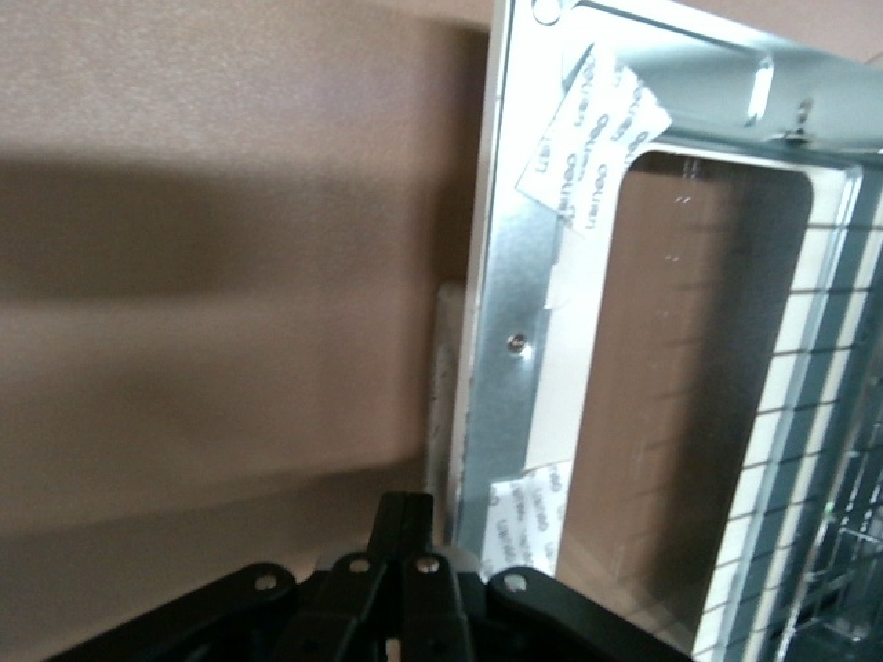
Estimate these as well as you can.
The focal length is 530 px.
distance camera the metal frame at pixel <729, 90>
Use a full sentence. The distance from the camera to the metal frame at pixel <729, 90> comes out to 14.3 cm.
